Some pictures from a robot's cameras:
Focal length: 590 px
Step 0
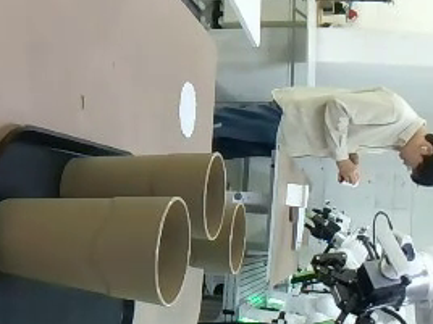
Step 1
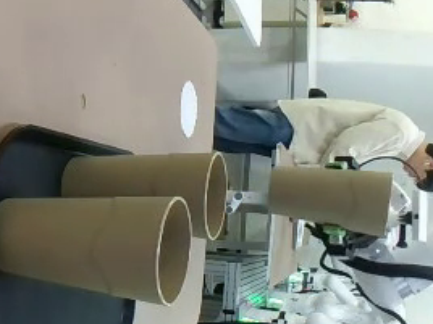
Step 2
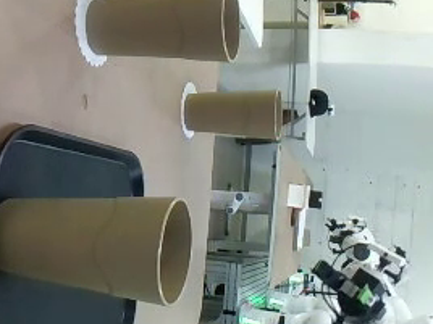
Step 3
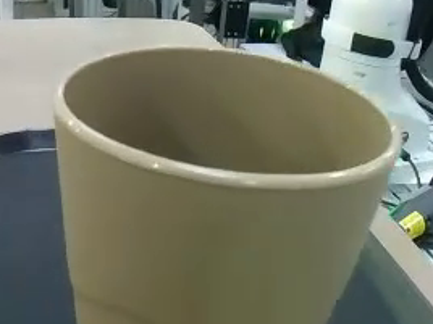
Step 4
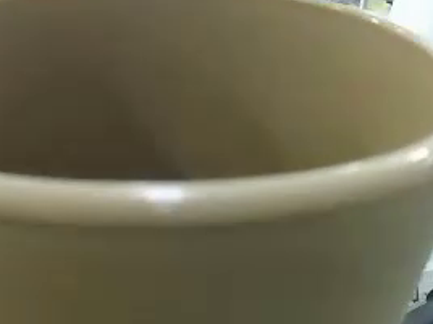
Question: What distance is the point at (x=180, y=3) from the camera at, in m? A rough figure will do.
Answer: 0.10 metres

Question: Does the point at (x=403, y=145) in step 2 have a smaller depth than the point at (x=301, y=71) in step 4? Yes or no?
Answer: no

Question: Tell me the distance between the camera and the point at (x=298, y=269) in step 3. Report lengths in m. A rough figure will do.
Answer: 0.12 metres

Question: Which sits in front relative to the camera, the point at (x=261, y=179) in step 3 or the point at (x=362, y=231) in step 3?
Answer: the point at (x=261, y=179) in step 3

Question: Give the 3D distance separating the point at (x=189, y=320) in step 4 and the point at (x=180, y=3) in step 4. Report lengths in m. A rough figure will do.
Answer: 0.07 metres

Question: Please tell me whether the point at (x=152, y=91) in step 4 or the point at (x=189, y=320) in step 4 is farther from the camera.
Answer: the point at (x=152, y=91) in step 4

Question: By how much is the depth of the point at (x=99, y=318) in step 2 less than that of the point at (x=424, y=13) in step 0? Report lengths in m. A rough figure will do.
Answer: 3.17 metres

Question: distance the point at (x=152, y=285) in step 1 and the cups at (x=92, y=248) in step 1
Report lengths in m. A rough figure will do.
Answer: 0.05 metres

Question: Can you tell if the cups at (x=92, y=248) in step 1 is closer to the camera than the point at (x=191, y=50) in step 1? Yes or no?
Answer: yes

